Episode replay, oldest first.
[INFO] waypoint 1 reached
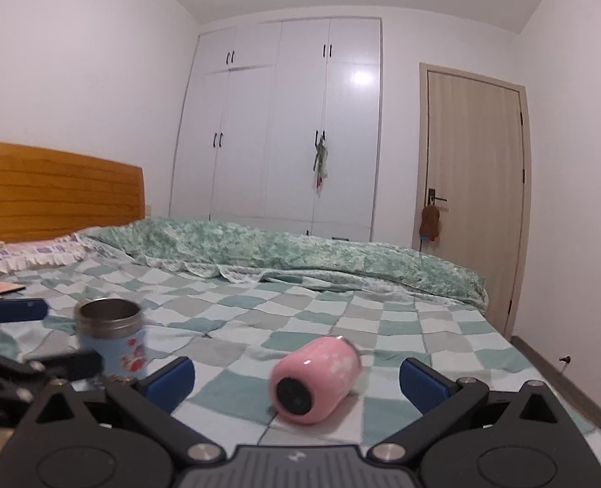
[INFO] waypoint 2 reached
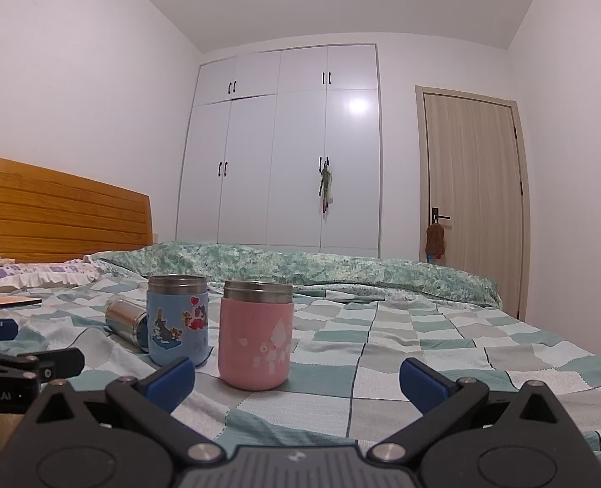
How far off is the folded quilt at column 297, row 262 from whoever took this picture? 1.22 m.
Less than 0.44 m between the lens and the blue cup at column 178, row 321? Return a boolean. True
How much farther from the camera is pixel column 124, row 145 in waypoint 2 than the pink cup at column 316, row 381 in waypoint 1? 1.65 m.
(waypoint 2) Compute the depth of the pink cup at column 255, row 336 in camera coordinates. 0.30 m.
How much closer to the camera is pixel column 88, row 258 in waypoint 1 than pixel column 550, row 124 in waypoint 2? 0.51 m.
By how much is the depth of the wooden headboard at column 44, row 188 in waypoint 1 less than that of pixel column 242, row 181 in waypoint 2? 1.26 m.
